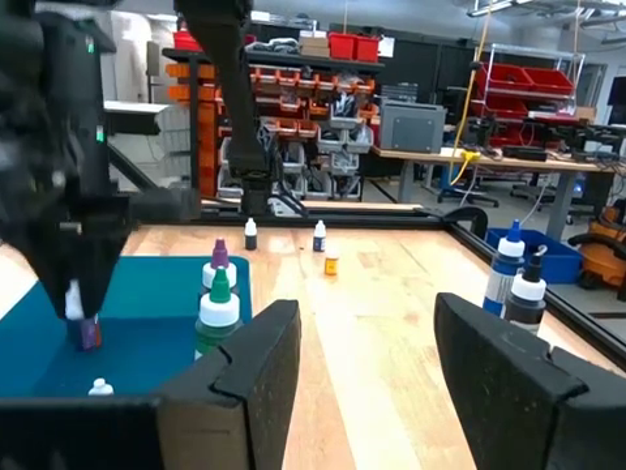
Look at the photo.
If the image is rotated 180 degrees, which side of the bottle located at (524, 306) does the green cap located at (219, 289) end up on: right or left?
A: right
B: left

A

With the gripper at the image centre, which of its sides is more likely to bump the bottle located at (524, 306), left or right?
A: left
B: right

B

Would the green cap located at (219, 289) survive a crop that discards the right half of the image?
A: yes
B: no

A

